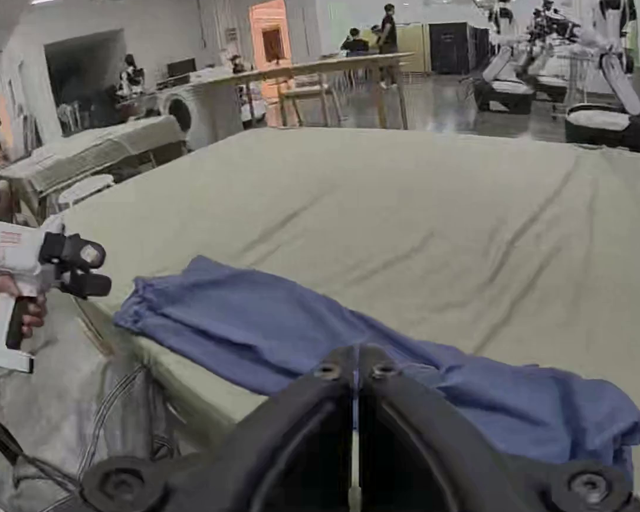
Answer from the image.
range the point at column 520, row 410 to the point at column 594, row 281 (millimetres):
270
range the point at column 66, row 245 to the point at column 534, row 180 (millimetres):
938
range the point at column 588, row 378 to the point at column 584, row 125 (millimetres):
2357
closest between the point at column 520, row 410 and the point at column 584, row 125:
point at column 520, row 410
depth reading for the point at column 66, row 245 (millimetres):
390
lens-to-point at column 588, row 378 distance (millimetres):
271
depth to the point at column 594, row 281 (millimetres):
379
